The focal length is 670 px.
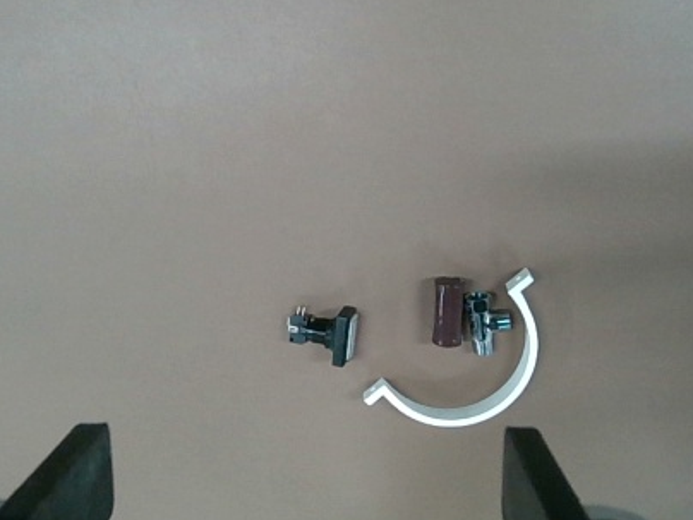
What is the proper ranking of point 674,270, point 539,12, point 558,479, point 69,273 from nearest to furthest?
1. point 558,479
2. point 539,12
3. point 674,270
4. point 69,273

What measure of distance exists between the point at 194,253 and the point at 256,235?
64 mm

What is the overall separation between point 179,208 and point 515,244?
12.67 inches

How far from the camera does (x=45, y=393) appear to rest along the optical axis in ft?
2.285

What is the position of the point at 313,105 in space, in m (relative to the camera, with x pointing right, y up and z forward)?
(-0.031, 0.143, 0.606)

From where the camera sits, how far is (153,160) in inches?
24.73

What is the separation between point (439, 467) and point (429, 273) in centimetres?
20.3

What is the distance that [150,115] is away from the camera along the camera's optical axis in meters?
0.618

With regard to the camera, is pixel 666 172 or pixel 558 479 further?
pixel 666 172

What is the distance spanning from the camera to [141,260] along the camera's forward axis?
2.145ft

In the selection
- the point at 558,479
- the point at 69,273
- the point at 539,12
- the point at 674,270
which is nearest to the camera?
the point at 558,479

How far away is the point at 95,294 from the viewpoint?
666 millimetres

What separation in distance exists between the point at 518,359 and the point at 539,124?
0.226 m

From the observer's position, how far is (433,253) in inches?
24.90

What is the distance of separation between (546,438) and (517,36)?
1.278ft

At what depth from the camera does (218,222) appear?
2.097 ft

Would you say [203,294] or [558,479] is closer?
[558,479]

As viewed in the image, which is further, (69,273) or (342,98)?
(69,273)

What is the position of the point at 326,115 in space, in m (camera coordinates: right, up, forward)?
(-0.018, 0.133, 0.607)

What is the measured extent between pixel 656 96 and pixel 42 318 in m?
0.627

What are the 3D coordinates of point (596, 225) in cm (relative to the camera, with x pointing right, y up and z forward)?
(23.2, 3.2, 61.6)

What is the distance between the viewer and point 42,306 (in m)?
0.673

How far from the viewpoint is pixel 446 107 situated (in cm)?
59.8
